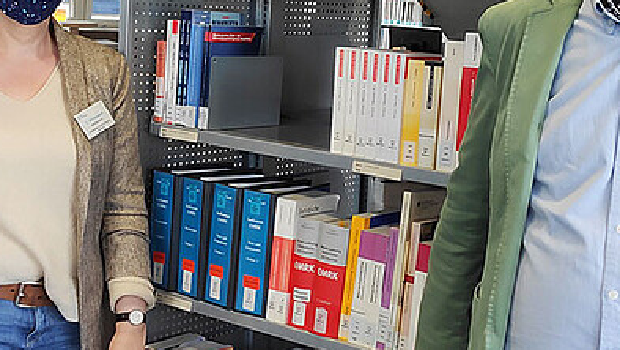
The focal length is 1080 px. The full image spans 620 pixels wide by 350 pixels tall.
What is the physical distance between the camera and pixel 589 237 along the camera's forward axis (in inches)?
59.7

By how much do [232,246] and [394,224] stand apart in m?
0.46

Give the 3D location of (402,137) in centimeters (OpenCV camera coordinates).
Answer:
(22, -9, 256)

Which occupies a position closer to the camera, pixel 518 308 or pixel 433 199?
pixel 518 308

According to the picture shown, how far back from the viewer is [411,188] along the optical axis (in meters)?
2.93

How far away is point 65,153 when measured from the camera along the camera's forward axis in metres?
2.48

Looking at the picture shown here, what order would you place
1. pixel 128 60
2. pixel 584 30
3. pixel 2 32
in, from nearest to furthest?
pixel 584 30
pixel 2 32
pixel 128 60

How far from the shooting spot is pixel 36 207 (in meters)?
2.46

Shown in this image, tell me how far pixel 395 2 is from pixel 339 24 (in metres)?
0.20

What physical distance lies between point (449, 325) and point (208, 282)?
1282 millimetres

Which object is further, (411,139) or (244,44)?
(244,44)

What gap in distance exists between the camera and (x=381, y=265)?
8.72 feet

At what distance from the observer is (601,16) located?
5.14ft

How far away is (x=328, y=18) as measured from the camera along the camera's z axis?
3.48 metres

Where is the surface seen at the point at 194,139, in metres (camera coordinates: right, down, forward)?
(-0.31, -0.10, 2.95)

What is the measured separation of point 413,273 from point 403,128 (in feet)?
1.14

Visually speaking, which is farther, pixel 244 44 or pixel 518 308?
pixel 244 44

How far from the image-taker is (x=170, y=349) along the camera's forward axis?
3239 millimetres

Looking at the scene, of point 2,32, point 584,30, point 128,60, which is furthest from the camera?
point 128,60

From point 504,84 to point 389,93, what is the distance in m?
0.91

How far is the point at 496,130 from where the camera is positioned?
5.44 feet

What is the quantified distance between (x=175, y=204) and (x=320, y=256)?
1.68 feet

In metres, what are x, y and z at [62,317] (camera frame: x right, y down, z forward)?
(-0.55, 0.32, 2.53)
